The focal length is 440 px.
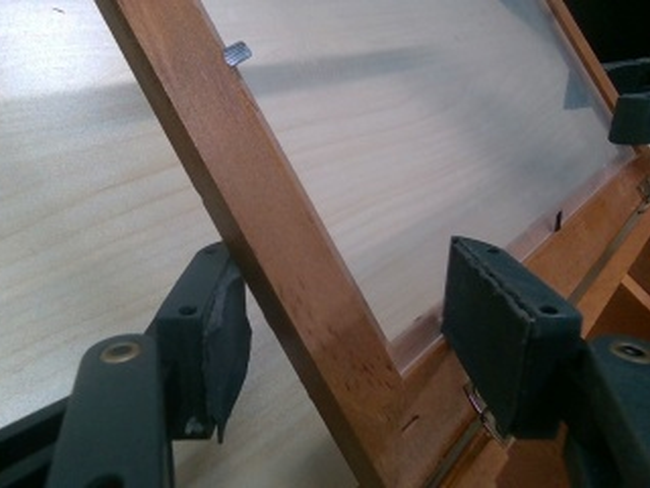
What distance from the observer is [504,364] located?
2.90 inches

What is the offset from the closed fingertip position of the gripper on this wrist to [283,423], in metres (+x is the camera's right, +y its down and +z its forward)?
(-0.017, 0.047, 0.019)

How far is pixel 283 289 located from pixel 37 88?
0.149m

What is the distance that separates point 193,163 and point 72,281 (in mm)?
74

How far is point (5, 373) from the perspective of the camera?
0.109m

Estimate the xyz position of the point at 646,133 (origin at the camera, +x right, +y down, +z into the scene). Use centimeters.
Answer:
(15.4, -5.3, 21.9)

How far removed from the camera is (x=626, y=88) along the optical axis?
0.269 m

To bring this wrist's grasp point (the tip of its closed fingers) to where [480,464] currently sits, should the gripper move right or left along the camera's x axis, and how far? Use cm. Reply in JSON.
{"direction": "right", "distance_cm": 2.7}

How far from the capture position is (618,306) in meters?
0.165

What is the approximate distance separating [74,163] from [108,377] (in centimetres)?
11.9

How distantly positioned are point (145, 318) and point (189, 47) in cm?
8.2

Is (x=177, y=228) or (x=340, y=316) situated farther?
(x=177, y=228)

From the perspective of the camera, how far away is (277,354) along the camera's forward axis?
14.4 cm

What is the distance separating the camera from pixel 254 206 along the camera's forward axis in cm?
8.5

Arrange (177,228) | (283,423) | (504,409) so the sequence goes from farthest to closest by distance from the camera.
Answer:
(177,228) > (283,423) > (504,409)

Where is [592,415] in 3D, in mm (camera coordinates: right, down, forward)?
(37, 24, 63)

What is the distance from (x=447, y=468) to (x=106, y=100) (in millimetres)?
177

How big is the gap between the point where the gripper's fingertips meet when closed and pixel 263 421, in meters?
0.053

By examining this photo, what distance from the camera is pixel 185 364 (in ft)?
0.234

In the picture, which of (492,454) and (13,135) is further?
(13,135)

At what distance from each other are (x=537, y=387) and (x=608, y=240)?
0.143 m

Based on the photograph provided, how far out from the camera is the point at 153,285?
0.140m

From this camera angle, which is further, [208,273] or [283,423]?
[283,423]

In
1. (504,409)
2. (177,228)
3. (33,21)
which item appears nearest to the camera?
(504,409)

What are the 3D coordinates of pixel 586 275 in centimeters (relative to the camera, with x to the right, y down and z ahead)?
(9.2, 1.1, 16.0)

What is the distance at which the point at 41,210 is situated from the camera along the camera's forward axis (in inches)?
5.42

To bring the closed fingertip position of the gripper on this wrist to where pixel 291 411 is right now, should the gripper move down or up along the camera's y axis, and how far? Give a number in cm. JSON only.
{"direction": "down", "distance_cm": 4.4}
